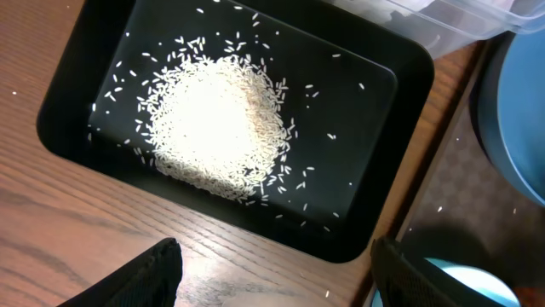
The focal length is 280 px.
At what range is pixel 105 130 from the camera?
245mm

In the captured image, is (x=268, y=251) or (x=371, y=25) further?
(x=268, y=251)

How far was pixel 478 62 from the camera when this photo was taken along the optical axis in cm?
25.8

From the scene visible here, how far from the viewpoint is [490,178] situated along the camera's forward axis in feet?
0.866

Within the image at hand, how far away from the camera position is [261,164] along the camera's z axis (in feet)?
0.824

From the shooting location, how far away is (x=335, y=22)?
0.751 feet

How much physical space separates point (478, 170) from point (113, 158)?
339 millimetres

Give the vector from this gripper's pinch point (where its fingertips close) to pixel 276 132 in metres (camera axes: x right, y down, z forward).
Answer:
(0.002, -0.053, 0.156)

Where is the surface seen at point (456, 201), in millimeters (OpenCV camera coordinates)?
(174, 45, 262)

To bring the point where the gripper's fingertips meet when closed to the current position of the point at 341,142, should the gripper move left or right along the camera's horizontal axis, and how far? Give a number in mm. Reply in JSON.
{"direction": "right", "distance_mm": 62}

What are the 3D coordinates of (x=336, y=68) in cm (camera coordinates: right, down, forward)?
(5.7, -7.8, 25.4)

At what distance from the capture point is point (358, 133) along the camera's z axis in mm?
256

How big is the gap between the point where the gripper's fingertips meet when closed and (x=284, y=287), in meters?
0.189

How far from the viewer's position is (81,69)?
0.727 ft

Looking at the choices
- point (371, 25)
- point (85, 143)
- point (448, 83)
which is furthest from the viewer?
point (448, 83)

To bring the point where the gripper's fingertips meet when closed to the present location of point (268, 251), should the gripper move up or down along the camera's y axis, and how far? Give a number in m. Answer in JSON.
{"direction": "down", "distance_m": 0.057}

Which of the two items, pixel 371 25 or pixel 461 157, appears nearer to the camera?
pixel 371 25

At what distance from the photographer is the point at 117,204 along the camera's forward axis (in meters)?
0.250

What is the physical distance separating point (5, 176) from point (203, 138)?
0.179m

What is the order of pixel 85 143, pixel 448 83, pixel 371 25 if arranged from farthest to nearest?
pixel 448 83, pixel 85 143, pixel 371 25

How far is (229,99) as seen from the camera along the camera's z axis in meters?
0.249

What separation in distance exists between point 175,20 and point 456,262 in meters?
0.347

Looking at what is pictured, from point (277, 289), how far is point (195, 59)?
0.738 ft

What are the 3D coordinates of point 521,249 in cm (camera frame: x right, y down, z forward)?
(24.0, 9.3, 26.7)

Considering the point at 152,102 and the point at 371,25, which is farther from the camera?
the point at 152,102

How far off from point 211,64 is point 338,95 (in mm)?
119

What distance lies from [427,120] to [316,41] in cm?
12.9
